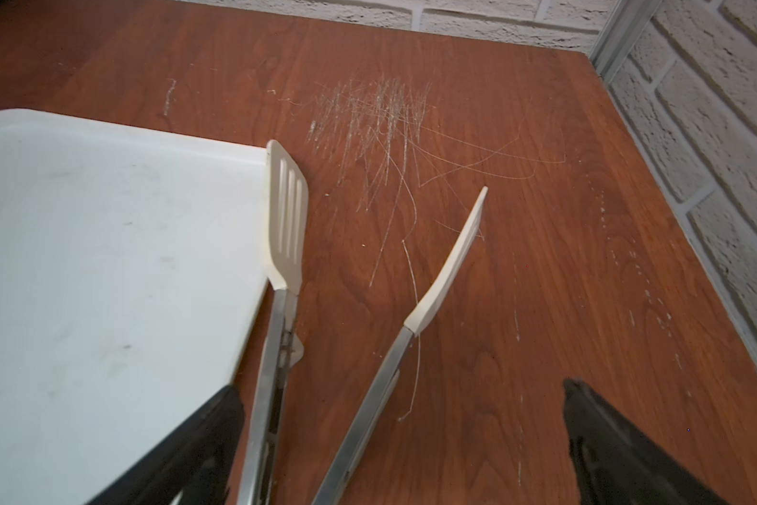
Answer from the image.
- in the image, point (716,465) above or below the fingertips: below
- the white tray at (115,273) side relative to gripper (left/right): left
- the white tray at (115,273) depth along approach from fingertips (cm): 10.2
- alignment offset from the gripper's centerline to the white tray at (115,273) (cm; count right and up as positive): -18.1, -3.0
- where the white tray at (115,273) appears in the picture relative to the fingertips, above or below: above
